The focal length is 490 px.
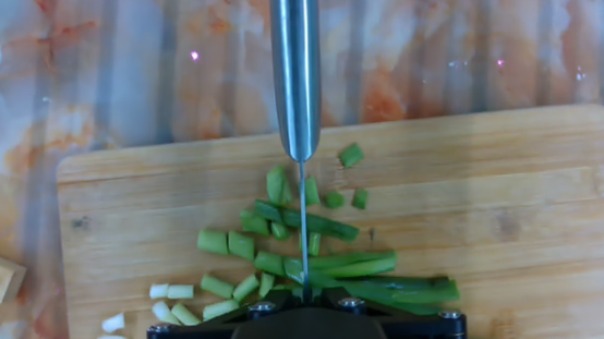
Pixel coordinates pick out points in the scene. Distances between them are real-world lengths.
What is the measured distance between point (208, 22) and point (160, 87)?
0.053 meters

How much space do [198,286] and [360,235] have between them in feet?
0.334

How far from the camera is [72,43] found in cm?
32.4

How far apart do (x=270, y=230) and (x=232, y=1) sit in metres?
0.150

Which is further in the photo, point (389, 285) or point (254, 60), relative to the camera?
point (254, 60)

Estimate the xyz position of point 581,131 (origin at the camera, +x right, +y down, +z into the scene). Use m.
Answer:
(0.168, -0.023, 0.294)

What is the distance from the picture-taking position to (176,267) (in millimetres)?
301

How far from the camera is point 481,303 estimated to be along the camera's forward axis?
11.55 inches

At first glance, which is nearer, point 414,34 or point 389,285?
point 389,285

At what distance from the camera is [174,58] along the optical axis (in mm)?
321

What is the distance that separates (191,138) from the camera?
1.048ft

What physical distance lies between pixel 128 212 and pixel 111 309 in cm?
5.9

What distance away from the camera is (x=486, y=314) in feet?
0.961

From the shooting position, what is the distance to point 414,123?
0.981 ft

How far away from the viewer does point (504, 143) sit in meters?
0.296

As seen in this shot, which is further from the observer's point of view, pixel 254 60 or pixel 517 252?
pixel 254 60

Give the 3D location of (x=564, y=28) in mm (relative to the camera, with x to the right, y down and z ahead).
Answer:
(168, -90, 313)

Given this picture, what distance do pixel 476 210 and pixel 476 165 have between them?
1.09 inches

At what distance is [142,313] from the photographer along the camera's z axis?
300 millimetres

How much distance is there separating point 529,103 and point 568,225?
79 millimetres

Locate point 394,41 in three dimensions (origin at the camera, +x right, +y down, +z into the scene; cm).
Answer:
(5.9, -8.2, 31.6)
